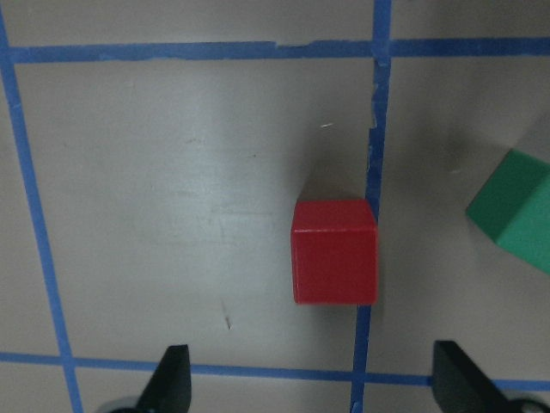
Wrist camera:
Up-down offset from the TCP line to the red block, per the wrist camera? Report lengths in millimeters. 37 millimeters up in the wrist view.
Sideways adjustment for the red block? Report lengths in millimeters. Maybe 19 millimeters to the right.
Advance the TCP 30 millimeters along its approach direction: would it remain short of the red block? Yes
